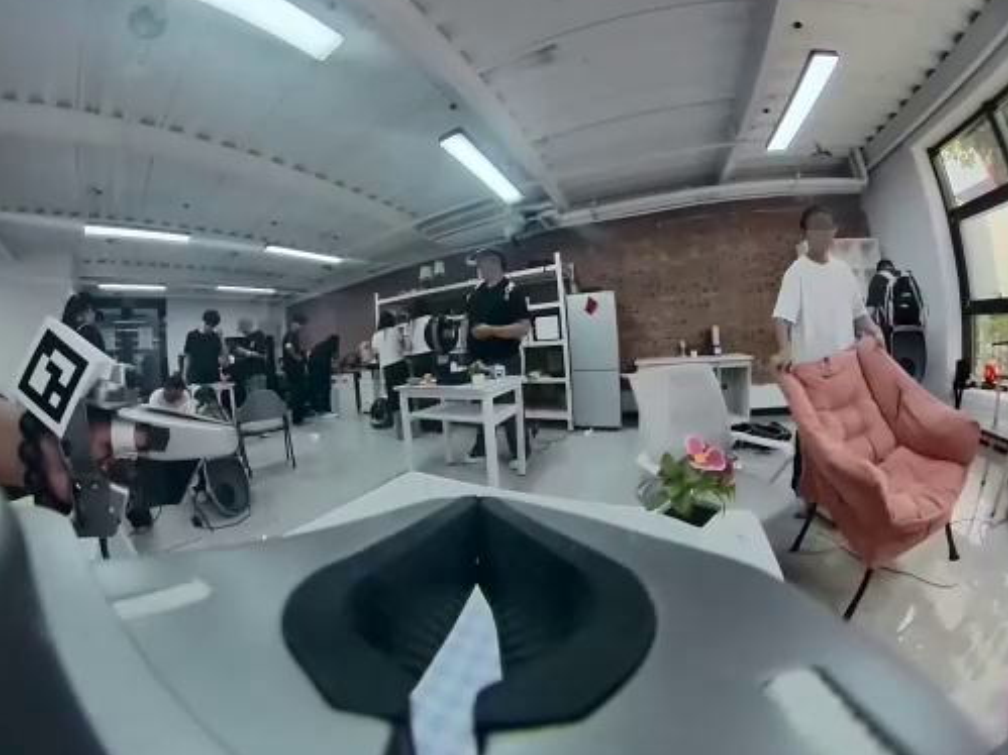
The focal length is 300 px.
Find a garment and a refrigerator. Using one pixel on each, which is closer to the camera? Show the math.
Garment: pixel (491, 305), depth ≈ 235.2 cm
Refrigerator: pixel (590, 311), depth ≈ 319.0 cm
Depths: 235.2 < 319.0
Closer: garment
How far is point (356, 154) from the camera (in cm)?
245.5
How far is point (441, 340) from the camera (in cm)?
198.0
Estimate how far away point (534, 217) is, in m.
3.646
